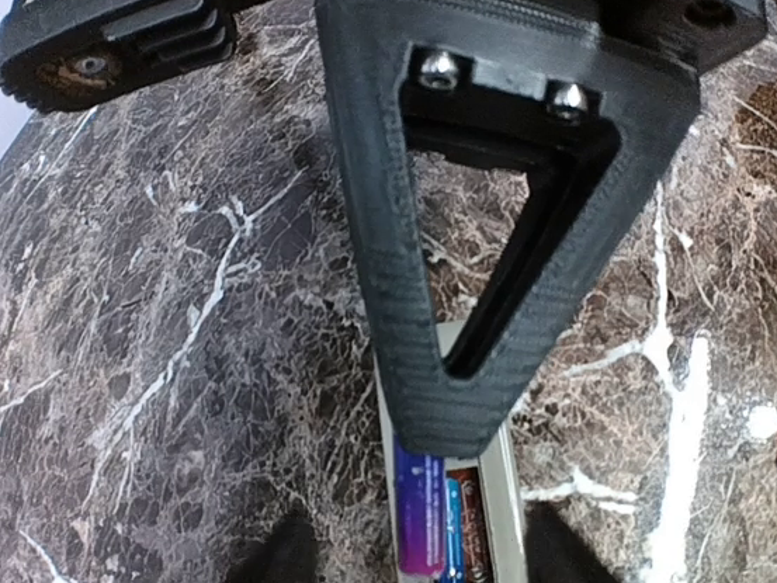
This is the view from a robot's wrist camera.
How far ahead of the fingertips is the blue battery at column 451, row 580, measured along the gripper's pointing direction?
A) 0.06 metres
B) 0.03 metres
B)

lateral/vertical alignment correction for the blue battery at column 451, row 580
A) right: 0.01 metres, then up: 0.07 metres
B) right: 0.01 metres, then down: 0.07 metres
B)

